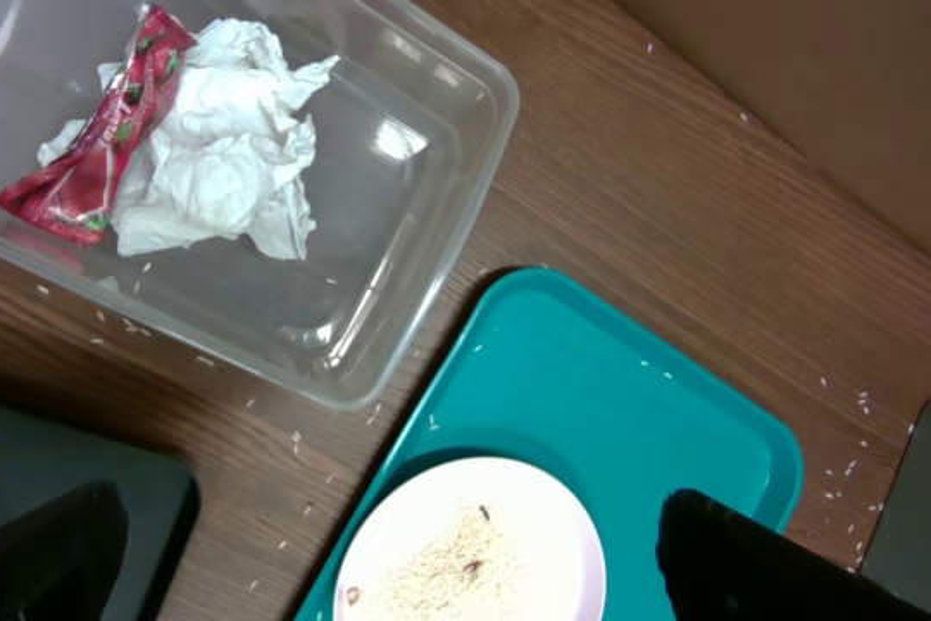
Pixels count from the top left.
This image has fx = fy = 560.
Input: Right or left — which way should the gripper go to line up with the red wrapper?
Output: Left.
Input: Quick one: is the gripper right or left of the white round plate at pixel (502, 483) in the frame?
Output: Left.
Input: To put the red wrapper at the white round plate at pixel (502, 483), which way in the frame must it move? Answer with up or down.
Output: Down.
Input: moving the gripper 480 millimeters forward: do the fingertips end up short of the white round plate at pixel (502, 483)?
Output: No.
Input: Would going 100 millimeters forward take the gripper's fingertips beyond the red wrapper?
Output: No.
